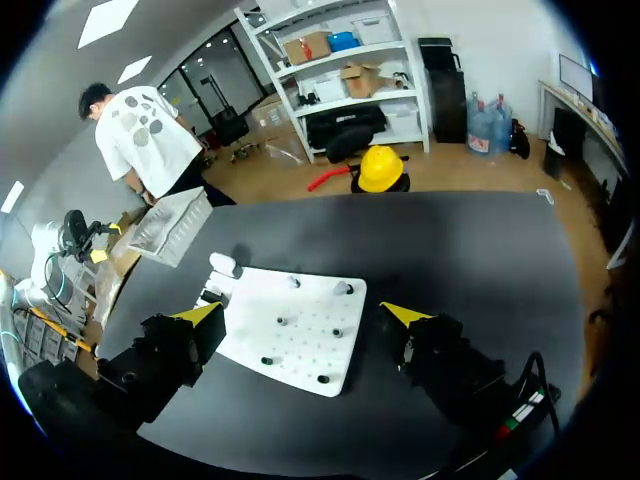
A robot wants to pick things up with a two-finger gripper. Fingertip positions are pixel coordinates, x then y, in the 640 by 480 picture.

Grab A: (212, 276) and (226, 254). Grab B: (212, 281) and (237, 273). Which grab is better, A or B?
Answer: A

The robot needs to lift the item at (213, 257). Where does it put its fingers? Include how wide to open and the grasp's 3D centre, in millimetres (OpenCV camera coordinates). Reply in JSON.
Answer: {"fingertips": [[217, 277], [238, 258]], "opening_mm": 56, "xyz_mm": [-152, 67, 378]}

